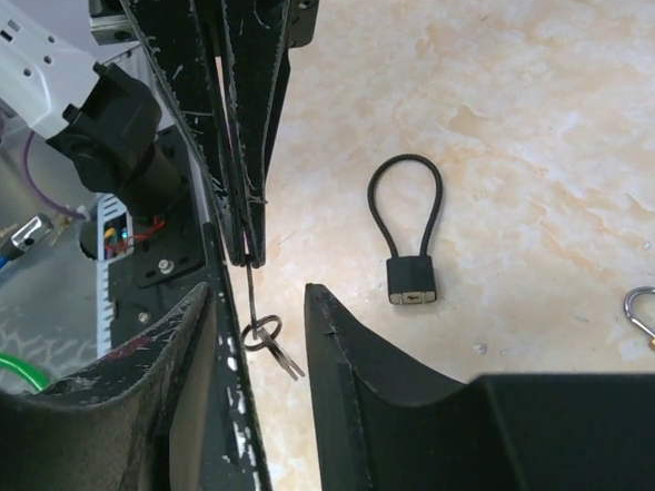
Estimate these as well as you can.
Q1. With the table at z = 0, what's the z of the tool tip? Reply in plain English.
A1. The tool tip's height over the table is 21.6cm.

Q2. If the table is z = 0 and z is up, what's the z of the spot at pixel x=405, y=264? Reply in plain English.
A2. The spot at pixel x=405, y=264 is 1.8cm above the table.

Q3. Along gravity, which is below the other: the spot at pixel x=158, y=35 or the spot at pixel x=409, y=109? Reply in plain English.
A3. Of the spot at pixel x=158, y=35 and the spot at pixel x=409, y=109, the spot at pixel x=409, y=109 is lower.

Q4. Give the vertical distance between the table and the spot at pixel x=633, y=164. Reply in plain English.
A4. The spot at pixel x=633, y=164 is 0.0cm above the table.

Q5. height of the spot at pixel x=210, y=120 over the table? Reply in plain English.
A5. The spot at pixel x=210, y=120 is 26.0cm above the table.

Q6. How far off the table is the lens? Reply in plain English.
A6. The camera is 34.2cm above the table.

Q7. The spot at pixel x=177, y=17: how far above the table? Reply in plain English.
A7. Measured up from the table, the spot at pixel x=177, y=17 is at 28.6cm.

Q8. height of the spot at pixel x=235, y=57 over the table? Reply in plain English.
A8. Measured up from the table, the spot at pixel x=235, y=57 is at 27.1cm.

